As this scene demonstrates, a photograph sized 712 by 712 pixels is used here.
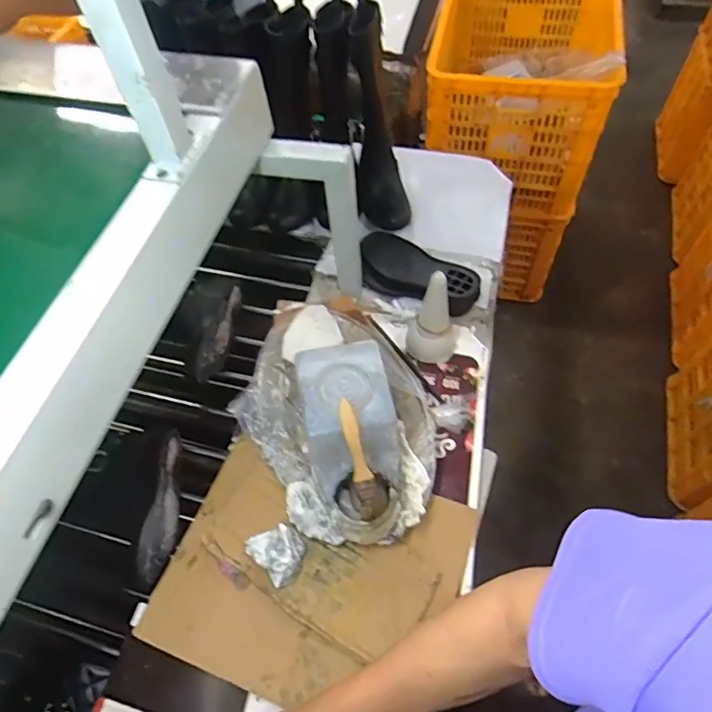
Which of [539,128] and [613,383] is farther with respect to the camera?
[613,383]

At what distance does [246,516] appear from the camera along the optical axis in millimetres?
626

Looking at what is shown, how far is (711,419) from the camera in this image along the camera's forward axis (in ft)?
4.094

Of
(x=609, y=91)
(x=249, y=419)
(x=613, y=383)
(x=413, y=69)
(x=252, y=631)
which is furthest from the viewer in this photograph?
(x=613, y=383)

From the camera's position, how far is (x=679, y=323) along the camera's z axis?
1.654 m

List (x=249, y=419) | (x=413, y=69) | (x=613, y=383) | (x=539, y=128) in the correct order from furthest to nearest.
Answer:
(x=613, y=383) > (x=413, y=69) > (x=539, y=128) > (x=249, y=419)

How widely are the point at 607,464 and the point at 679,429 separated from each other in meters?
0.210

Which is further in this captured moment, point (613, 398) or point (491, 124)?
point (613, 398)

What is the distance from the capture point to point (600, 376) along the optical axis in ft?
5.227

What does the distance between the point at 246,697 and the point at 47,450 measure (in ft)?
1.147

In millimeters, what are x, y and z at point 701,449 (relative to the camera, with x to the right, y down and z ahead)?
(855, 230, 1270)

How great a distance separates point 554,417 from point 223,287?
1097mm

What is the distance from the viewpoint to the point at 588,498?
142.5 centimetres

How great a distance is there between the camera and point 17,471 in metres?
0.350

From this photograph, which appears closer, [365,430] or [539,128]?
[365,430]

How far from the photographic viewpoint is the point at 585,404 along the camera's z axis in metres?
1.541

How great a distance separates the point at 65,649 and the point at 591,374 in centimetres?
150.1

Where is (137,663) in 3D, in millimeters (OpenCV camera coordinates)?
(-243, 343, 572)

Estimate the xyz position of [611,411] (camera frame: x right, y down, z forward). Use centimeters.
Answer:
(75.6, 16.5, 151.6)

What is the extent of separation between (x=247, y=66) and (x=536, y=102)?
2.910 ft

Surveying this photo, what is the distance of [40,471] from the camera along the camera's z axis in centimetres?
37.0

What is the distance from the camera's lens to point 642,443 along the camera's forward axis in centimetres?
145.6

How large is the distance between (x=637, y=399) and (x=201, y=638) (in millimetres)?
1410
